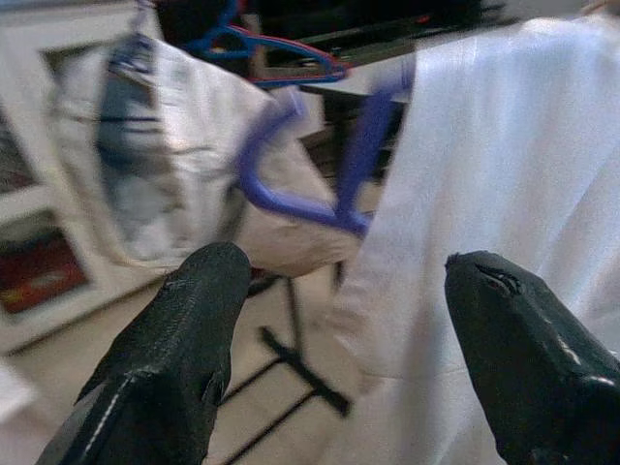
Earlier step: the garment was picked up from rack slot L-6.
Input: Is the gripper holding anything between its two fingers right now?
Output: No, nothing is gripped
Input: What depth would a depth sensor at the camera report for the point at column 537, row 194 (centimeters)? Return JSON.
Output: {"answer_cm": 11.6}
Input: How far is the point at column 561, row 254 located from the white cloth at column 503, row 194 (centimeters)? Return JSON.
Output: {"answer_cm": 2.7}
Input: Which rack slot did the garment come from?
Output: L-6
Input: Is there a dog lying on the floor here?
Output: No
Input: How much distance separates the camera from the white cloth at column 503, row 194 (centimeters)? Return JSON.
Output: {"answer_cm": 11.5}
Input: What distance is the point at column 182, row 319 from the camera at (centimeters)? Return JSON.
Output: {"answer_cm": 6.7}
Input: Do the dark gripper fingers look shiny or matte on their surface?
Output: Shiny, with glossy highlights
